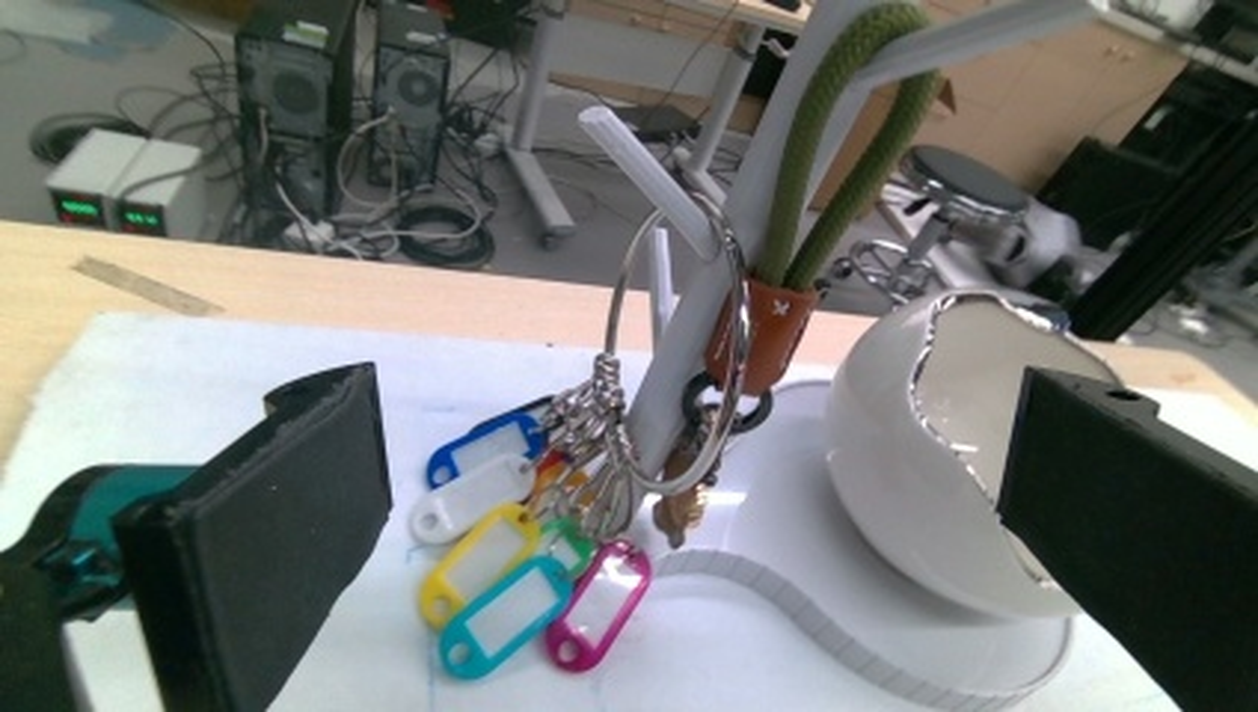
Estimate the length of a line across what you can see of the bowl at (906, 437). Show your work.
Real size ≈ 11.8 cm
Edges: (936, 592), (990, 295)
Size in the image = √((990 − 936)² + (592 − 295)²) = 302 px
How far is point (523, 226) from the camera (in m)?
1.625
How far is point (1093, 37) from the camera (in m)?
2.540
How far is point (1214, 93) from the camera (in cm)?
278.1
